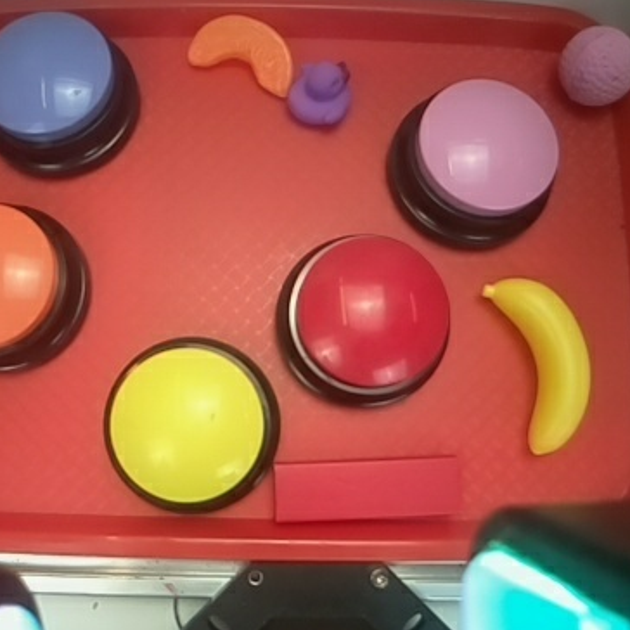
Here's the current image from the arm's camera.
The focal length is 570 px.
The red button at (369, 314) has a width of 3.1in.
The width of the pink button at (485, 144) is 2.8in.
The estimated distance from the red tray at (258, 231) to the red button at (369, 314) is 3.1in.
